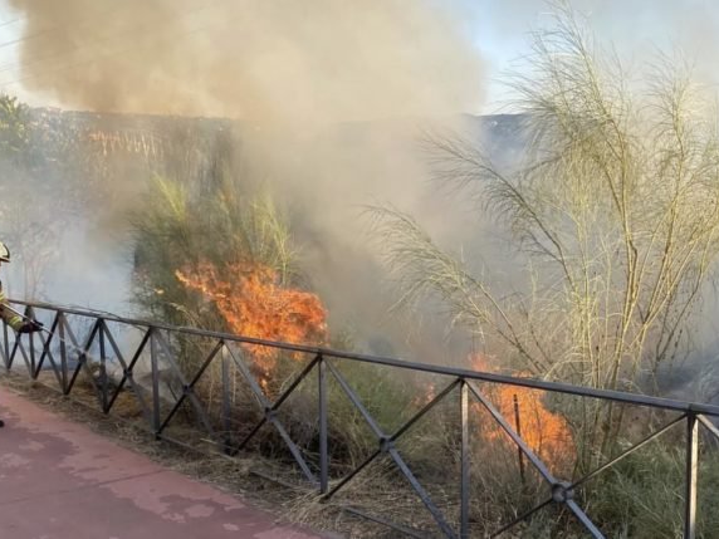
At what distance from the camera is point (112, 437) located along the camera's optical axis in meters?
4.41

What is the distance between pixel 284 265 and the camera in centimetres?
542

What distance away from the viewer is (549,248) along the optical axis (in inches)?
147

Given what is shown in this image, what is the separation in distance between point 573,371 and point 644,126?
135 cm

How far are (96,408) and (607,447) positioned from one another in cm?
377

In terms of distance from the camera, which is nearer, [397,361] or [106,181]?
[397,361]

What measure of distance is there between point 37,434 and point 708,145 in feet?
14.8

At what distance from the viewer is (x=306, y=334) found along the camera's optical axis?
5.13 m

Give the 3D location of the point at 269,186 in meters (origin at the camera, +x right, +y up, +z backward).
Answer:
(-0.85, 0.79, -6.17)

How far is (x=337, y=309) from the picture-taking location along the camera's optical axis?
638 centimetres

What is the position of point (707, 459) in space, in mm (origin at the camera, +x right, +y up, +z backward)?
(1663, -908, -3157)

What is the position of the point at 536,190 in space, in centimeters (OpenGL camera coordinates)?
(99, 44, -367)

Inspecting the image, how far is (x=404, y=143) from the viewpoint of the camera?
7.20 m

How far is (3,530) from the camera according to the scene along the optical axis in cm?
290

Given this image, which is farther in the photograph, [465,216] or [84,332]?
[84,332]

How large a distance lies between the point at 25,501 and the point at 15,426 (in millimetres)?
1615

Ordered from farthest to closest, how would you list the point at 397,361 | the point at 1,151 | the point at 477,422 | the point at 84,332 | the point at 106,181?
the point at 1,151 > the point at 106,181 > the point at 84,332 > the point at 477,422 > the point at 397,361

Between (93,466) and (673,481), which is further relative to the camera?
(93,466)

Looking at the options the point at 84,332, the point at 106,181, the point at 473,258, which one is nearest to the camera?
the point at 473,258

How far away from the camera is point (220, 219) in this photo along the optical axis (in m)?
5.53

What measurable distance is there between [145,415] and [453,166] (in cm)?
277

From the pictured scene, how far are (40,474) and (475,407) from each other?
246 cm

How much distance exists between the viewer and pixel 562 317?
3.63 m
